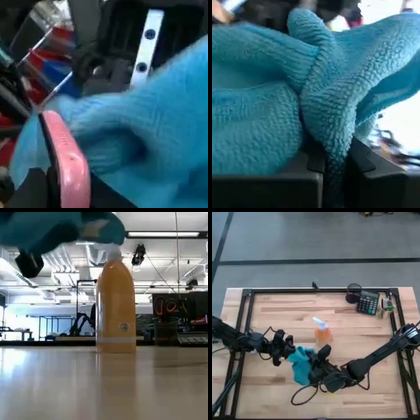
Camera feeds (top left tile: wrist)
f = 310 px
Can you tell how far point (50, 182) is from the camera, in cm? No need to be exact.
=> 9cm
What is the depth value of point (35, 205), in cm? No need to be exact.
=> 7cm
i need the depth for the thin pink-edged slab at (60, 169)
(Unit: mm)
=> 77mm
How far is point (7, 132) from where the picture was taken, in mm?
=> 619mm
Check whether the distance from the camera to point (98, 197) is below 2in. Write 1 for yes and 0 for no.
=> 0
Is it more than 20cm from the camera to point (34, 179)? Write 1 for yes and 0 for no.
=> 0
